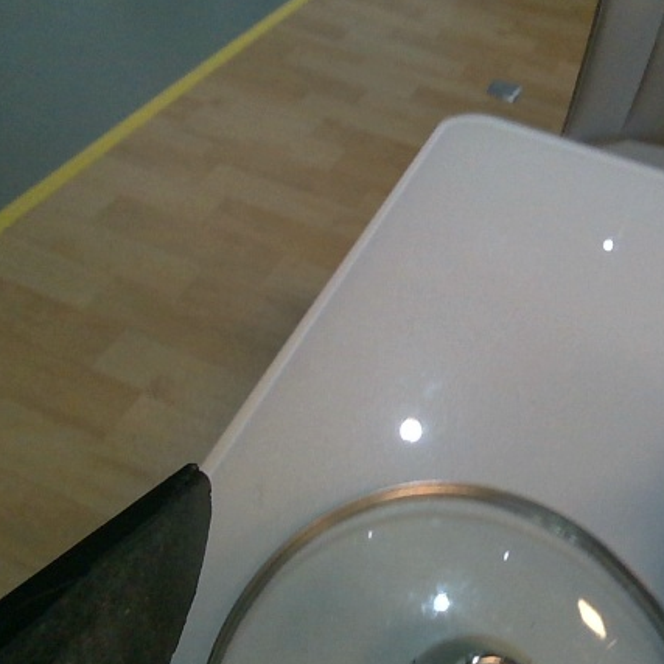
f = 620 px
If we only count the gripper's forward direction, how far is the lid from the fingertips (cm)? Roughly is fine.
14 cm

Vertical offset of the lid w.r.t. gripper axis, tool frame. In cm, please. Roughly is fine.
down by 20 cm

